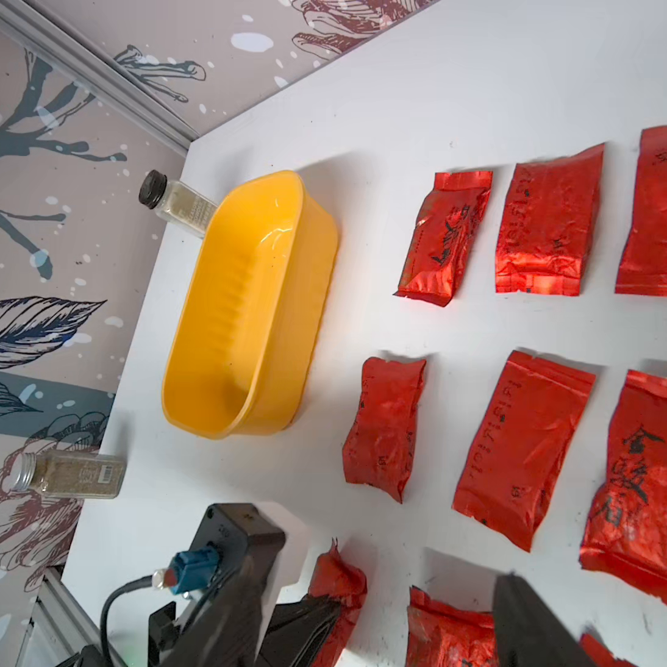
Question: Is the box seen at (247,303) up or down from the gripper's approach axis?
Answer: down

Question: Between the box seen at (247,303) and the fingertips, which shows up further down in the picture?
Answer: the fingertips

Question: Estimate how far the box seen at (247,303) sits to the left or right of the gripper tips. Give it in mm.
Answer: 152 left

